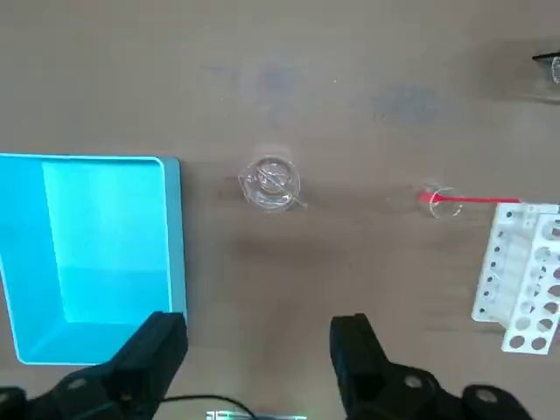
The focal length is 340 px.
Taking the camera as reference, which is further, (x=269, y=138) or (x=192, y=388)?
(x=192, y=388)

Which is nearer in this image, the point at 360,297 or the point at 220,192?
the point at 220,192

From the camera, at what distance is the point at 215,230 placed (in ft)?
1.864

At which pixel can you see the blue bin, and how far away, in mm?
[96,254], 578 mm

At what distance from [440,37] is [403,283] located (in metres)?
0.397

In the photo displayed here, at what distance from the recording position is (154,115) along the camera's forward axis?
52.2cm

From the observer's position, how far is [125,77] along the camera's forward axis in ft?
1.669

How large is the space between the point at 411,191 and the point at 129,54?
0.485 m

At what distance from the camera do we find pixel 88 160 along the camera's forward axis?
1.770 feet

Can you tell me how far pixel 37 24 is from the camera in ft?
1.611

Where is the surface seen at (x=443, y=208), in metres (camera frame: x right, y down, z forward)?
(0.266, -0.008, 0.559)

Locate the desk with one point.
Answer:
(351, 80)

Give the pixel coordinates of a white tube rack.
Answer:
(521, 280)

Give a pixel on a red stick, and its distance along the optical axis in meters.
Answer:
[486, 199], 0.552 meters

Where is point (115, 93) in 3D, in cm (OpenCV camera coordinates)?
(-25.5, -18.4, 51.4)

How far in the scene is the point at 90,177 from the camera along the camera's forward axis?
0.546m

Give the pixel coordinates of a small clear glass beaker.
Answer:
(272,185)

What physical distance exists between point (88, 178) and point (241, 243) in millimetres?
269

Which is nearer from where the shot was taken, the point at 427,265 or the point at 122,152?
the point at 122,152

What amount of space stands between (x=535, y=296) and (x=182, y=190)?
562mm

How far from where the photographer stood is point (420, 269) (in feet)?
1.921

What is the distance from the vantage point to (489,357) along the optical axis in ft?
2.064
